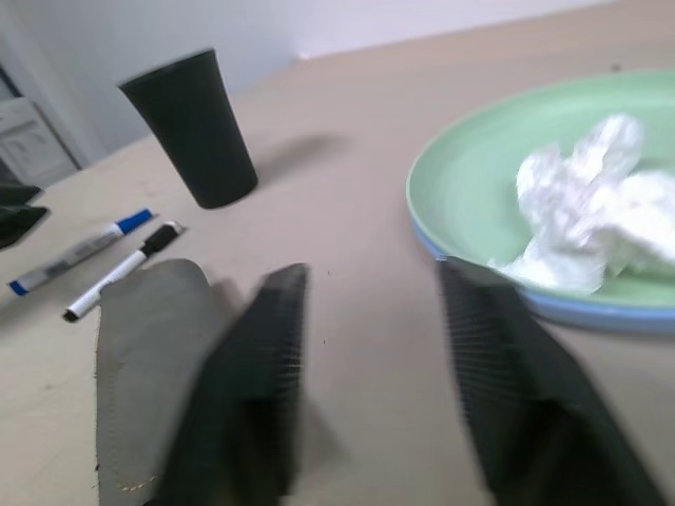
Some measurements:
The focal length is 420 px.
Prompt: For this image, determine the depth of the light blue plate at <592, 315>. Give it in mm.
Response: 142 mm

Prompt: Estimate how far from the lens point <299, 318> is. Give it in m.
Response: 0.086 m

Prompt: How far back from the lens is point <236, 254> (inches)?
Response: 11.7 in

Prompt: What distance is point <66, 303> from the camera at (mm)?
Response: 320 mm

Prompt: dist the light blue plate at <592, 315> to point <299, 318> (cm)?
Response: 11.1 cm

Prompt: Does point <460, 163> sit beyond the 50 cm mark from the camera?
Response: no

